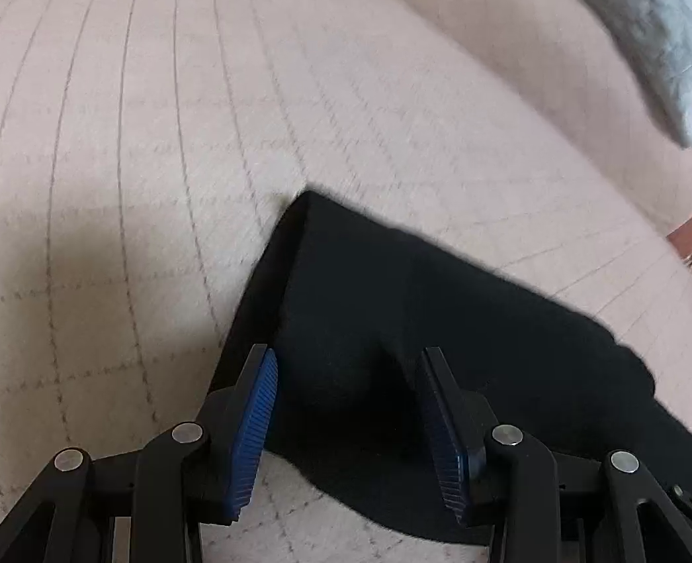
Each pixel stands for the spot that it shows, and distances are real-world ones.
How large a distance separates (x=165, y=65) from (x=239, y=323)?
0.546 feet

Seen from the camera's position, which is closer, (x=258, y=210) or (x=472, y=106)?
(x=258, y=210)

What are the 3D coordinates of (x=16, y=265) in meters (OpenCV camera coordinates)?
(-0.128, -0.004, 0.121)

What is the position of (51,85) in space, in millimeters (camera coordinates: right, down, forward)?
(-160, -103, 159)

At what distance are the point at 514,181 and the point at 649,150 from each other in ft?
1.212

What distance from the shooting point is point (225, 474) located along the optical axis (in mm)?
70

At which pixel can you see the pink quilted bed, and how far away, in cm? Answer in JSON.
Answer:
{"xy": [52, 147], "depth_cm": 14.8}

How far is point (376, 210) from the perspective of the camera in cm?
22.9

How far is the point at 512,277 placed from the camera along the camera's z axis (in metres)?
0.264

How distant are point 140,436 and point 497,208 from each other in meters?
0.276

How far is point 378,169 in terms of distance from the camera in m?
0.247

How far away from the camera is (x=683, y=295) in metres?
0.473

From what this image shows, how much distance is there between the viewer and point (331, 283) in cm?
15.3

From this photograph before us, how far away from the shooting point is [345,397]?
13.3cm

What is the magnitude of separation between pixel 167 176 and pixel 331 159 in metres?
0.097

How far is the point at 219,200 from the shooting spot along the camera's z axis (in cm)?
18.3

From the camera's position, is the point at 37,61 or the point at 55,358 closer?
the point at 55,358

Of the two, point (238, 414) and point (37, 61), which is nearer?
point (238, 414)
